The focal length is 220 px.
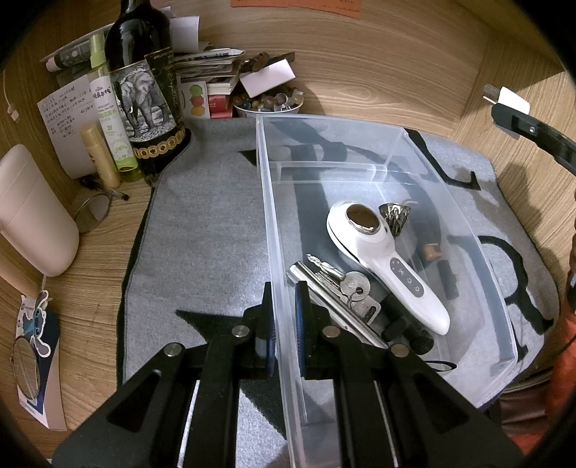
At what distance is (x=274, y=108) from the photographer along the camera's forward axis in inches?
10.58

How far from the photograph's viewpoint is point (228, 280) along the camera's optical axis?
17.2 cm

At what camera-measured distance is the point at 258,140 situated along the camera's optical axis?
16.2 cm

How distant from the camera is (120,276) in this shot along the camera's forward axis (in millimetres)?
170

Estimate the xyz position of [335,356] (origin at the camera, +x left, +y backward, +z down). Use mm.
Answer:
(-17, -69, 44)

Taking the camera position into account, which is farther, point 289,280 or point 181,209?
point 181,209

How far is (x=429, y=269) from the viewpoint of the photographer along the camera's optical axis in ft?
0.61

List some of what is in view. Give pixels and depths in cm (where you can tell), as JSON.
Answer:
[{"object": "small metal cone", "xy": [394, 216], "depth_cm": 19.6}, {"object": "gray mat", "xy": [202, 230], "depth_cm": 19.7}, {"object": "clear bin", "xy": [268, 202]}]

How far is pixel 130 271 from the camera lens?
0.17 meters

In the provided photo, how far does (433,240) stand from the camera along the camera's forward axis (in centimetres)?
17.8

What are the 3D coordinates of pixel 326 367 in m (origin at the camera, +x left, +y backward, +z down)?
(-0.013, -0.065, 0.046)

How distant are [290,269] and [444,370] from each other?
172 mm

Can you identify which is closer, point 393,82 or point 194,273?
point 194,273

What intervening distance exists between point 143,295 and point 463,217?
0.28 m

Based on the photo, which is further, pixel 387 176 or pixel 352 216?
pixel 387 176

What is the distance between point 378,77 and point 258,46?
0.23 m

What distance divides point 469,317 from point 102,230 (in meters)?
0.40

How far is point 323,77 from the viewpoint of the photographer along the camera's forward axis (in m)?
0.32
